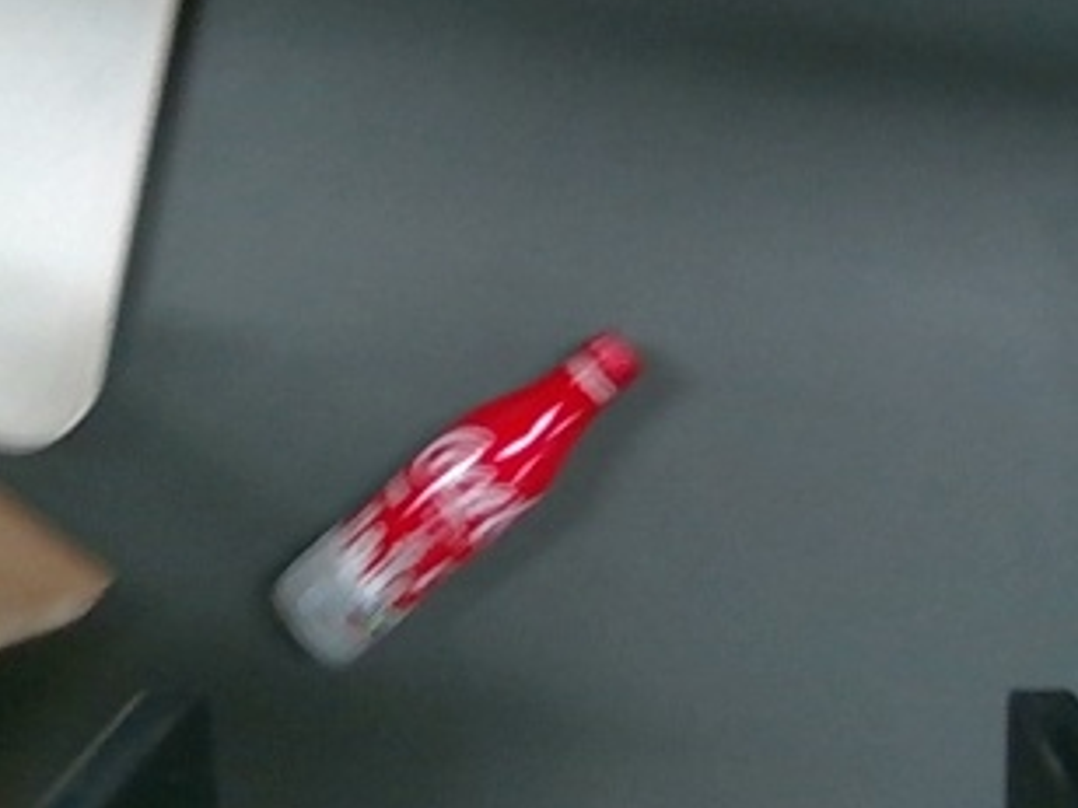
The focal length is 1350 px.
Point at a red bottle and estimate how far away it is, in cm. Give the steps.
Pixel: (453, 505)
Endpoints: (292, 638), (632, 346)
Span in the image = sqrt((632 - 292)^2 + (638 - 346)^2) = 448 px
Real span ≈ 20.4 cm
Distance from the camera = focal length * real span / span in the image = 1350 * 20.4 / 448 = 61.5 cm
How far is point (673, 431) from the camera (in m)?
0.650
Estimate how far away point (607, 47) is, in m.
0.660
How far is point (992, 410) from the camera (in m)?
0.647
